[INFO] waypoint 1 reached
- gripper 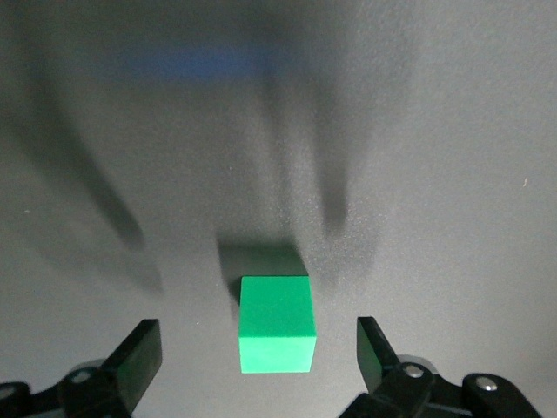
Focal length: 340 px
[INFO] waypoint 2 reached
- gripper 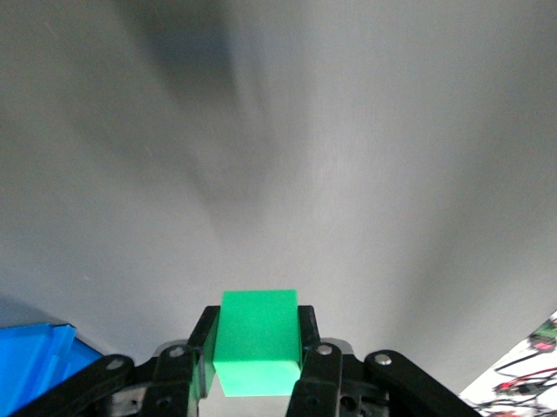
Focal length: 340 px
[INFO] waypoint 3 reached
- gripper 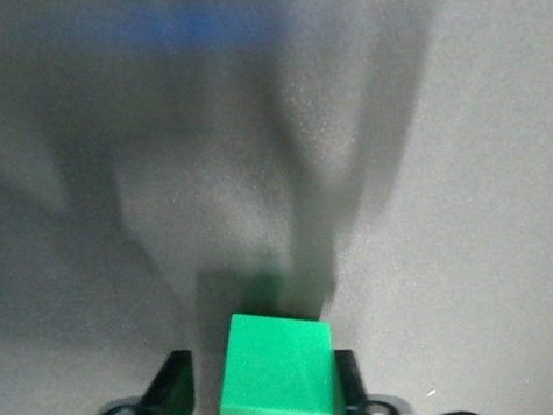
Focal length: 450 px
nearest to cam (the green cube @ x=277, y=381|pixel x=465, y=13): pixel x=465, y=13
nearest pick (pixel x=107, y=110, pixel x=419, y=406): pixel x=107, y=110
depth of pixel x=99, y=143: 11.9 centimetres
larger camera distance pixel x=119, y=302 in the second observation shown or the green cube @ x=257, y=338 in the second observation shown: pixel x=119, y=302 in the second observation shown
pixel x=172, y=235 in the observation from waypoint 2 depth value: 28.9 centimetres
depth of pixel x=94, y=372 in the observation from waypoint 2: 10.5 centimetres
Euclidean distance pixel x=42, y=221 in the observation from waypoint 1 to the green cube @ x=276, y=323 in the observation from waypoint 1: 11.0 centimetres
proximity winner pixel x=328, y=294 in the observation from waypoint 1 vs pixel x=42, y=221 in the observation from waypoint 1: pixel x=42, y=221 in the observation from waypoint 1
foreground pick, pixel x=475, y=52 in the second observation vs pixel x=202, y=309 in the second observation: pixel x=475, y=52 in the second observation
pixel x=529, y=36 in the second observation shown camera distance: 17.7 centimetres
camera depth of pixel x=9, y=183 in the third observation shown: 12.4 centimetres
